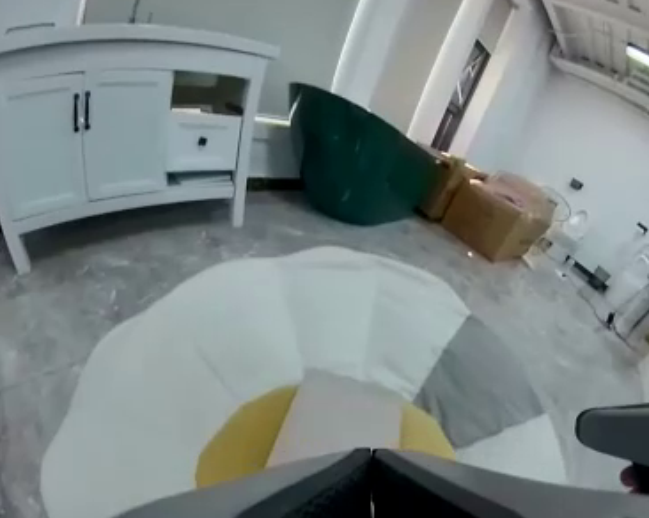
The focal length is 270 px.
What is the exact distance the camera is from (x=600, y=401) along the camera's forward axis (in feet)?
2.580

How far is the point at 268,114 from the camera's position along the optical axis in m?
1.590

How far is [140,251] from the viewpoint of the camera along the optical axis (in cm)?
96.6

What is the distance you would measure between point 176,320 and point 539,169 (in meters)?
4.166

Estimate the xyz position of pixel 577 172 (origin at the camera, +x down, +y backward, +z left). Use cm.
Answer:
(-129.5, -256.8, -307.9)

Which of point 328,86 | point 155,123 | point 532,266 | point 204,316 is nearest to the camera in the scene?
point 204,316

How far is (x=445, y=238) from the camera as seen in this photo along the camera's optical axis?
5.977 ft

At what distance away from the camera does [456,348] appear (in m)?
0.500

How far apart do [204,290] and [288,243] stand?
2.332 feet

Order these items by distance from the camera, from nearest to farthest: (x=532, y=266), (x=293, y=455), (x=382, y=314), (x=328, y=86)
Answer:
(x=293, y=455) < (x=382, y=314) < (x=328, y=86) < (x=532, y=266)

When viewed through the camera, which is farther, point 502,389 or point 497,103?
point 497,103

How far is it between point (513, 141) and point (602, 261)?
1.941 metres

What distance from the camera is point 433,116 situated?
7.454 ft

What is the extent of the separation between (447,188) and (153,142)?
176.1cm

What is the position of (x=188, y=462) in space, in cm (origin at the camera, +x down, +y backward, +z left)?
(25.3, -27.8, 19.1)

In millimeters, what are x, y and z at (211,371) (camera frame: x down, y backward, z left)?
(178, -413, 193)

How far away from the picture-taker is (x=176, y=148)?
3.048 feet

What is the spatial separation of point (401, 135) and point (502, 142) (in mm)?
2573

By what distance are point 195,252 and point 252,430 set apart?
2.711 ft

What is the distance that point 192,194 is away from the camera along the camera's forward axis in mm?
1060

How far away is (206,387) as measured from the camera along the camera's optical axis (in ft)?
1.266

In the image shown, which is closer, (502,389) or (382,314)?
(502,389)

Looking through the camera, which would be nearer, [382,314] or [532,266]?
[382,314]
